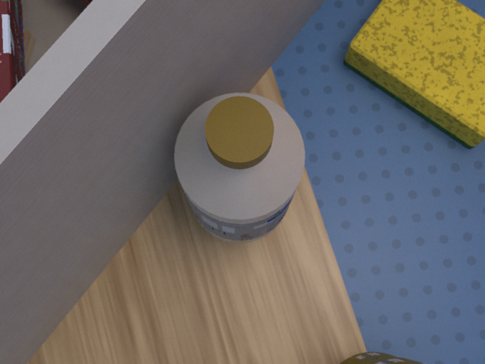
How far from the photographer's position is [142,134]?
299 mm

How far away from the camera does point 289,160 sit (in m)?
0.31

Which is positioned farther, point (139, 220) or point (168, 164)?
point (139, 220)

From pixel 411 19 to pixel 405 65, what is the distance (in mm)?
32

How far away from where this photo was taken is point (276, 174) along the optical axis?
0.30 meters

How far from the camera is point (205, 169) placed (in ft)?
0.98

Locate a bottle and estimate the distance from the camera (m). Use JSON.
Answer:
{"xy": [239, 165], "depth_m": 0.279}

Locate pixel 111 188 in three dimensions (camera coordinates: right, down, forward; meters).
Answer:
(-0.064, 0.003, 0.311)

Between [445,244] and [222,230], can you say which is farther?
[445,244]

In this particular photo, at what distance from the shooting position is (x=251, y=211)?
1.017ft

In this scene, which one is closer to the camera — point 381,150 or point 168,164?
point 168,164

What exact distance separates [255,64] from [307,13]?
0.199ft

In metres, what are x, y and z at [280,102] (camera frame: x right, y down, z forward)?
(0.026, -0.054, 0.434)

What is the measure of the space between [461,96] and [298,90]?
0.11 metres

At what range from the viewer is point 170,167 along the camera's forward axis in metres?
0.38

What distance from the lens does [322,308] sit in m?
0.41

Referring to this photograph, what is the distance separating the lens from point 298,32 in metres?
0.44

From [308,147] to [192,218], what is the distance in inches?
3.58
